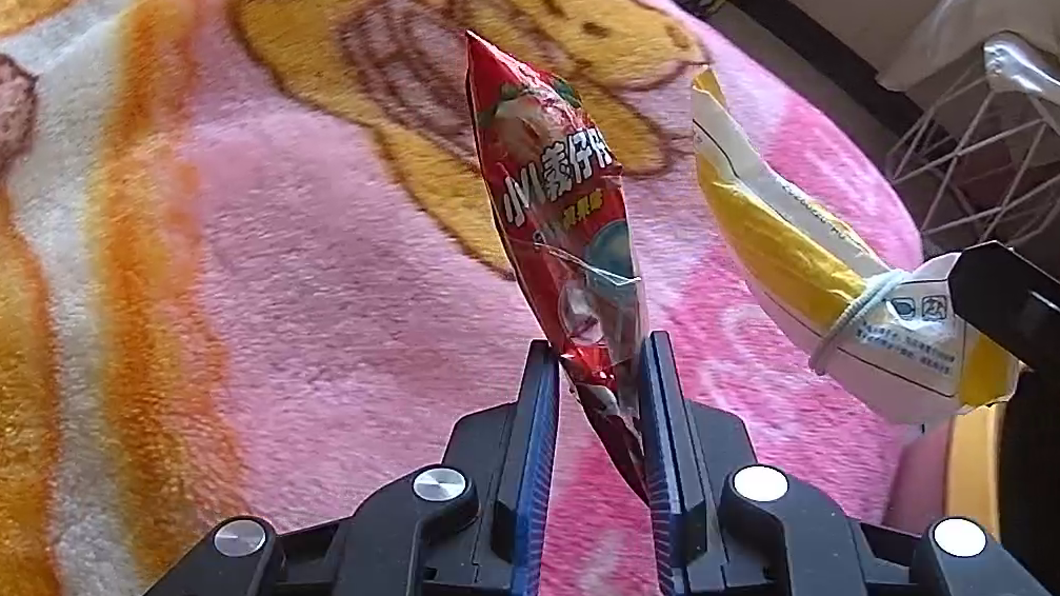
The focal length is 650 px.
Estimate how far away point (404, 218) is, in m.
0.212
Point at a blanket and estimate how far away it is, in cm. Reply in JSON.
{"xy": [64, 192], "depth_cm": 15.2}
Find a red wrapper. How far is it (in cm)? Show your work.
Position in the image: (565, 213)
Opposite edges: (514, 275), (630, 246)
Apparent size = √((630 - 514)² + (275 - 246)²) = 120 px
Real size ≈ 2.3 cm
Depth = focal length × real size / apparent size = 650 × 2.3 / 120 = 12.5 cm
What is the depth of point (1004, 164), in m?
1.124
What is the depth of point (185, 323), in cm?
15.1
